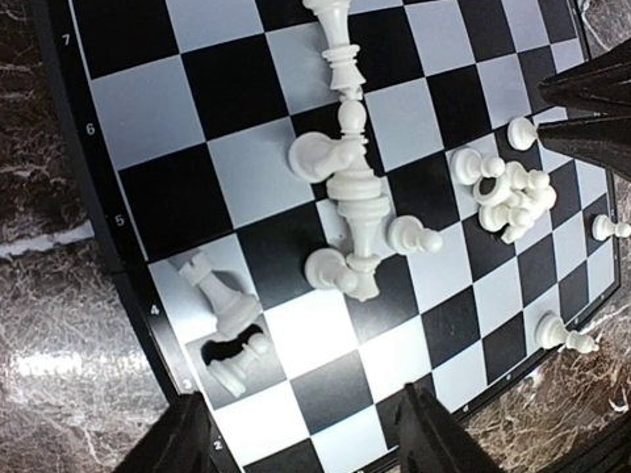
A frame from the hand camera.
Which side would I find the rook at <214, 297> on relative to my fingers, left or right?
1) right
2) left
2

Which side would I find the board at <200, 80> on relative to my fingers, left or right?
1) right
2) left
2

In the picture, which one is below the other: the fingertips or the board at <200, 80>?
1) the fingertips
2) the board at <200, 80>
1

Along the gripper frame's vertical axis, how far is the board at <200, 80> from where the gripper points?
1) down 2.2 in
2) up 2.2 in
2

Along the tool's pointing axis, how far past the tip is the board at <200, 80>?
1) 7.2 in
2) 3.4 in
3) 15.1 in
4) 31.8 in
2

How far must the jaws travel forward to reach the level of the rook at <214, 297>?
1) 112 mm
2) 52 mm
2

